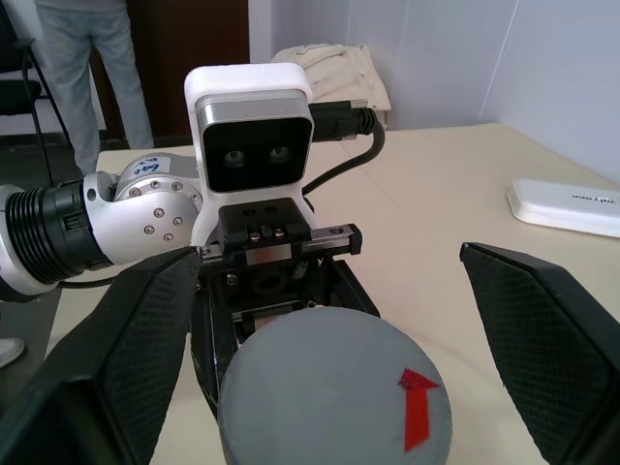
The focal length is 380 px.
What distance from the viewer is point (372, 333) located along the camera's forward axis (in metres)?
0.088

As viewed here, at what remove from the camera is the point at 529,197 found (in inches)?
20.85

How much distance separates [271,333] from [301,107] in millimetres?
93

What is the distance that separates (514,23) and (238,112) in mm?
902

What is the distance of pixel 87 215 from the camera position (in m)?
0.215

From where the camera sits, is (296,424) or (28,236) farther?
(28,236)

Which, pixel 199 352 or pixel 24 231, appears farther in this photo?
pixel 24 231

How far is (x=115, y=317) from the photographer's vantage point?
6.4 cm

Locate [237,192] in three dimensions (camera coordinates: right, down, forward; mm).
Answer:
(-31, -17, 171)

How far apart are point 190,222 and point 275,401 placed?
6.89 inches

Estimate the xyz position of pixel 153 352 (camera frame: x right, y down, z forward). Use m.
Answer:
(-0.028, 0.023, 0.070)

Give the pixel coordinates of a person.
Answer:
(82,57)

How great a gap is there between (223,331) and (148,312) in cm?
6.9

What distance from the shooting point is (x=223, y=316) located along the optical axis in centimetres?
14.2

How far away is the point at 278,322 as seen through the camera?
0.090 meters

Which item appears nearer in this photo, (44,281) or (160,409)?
(160,409)

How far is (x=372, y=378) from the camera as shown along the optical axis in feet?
0.258

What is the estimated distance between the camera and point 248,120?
137 mm
